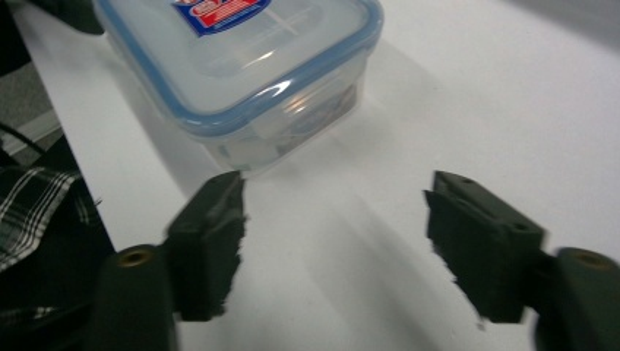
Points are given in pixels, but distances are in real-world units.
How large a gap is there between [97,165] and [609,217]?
235 mm

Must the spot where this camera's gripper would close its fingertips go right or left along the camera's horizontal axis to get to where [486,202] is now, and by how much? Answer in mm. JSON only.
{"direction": "right", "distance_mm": 34}

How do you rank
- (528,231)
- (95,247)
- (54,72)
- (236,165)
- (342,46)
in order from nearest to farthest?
(528,231) < (342,46) < (236,165) < (54,72) < (95,247)

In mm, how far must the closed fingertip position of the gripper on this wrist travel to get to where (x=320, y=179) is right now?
36

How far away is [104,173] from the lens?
161mm

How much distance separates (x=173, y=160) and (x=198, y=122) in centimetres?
6.5

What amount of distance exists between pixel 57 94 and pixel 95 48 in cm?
3.9

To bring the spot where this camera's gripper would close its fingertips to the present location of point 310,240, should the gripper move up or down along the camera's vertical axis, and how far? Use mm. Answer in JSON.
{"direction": "down", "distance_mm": 21}

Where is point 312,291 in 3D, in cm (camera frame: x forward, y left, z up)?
(12.6, -0.1, -4.6)

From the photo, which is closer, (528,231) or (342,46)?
(528,231)

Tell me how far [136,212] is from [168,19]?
8.7 centimetres

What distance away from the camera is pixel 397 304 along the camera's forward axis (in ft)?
0.396

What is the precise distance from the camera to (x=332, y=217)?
13.9 cm

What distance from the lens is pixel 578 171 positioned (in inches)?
5.42

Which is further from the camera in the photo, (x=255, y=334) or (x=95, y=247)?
(x=95, y=247)

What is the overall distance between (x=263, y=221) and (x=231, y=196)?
0.186ft

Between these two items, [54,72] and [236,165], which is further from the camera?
[54,72]

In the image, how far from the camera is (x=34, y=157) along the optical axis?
1031 mm

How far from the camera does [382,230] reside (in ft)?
0.441

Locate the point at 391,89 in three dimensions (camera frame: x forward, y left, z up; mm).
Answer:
(169, -43, 45)

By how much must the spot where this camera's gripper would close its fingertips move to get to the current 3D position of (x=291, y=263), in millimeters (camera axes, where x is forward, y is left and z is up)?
(19, 16, -30)

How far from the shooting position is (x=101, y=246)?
0.755 feet

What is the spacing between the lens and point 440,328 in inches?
4.55

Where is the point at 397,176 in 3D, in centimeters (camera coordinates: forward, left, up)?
(14.6, -4.0, -0.1)

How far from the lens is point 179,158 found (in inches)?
6.35

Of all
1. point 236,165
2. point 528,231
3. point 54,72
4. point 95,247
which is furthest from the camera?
point 95,247

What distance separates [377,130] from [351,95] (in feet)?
0.071
